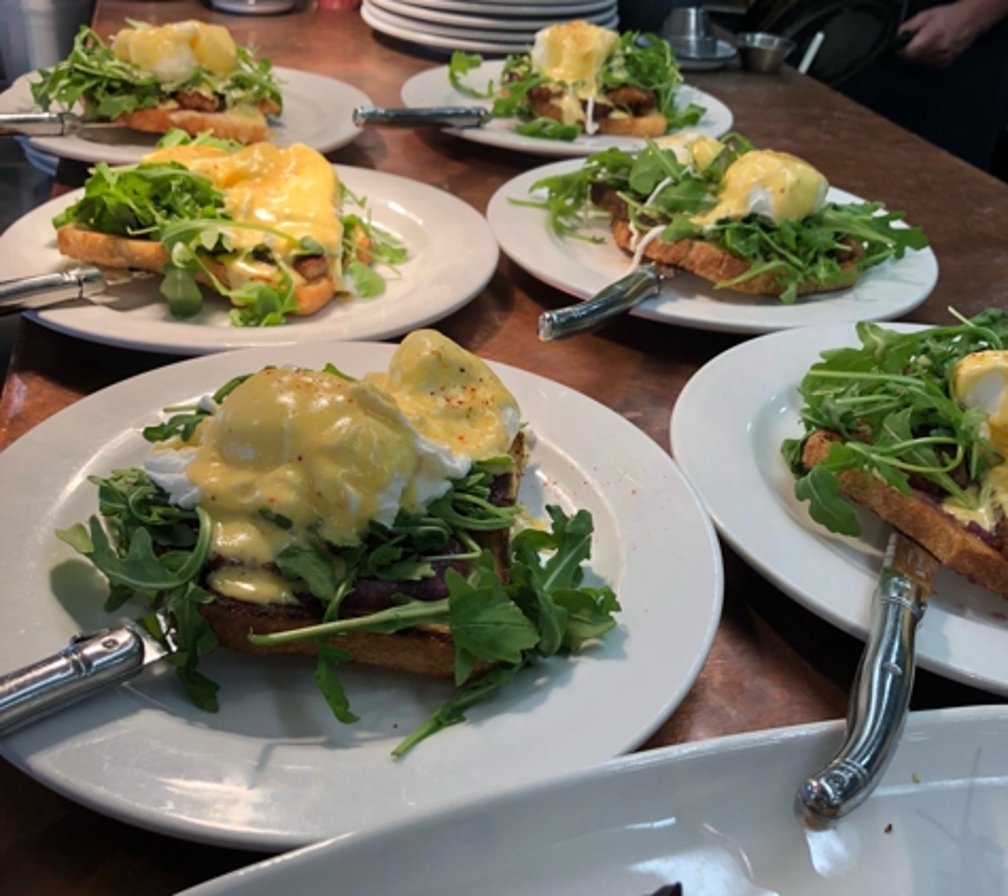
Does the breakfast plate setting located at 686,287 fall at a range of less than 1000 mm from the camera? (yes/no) Yes
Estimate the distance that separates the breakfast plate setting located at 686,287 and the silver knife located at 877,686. 404 mm
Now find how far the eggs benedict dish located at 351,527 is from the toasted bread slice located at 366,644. 43 mm
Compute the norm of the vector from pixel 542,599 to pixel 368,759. 86 mm
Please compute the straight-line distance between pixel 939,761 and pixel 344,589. 212 mm
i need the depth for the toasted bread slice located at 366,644 523 mm
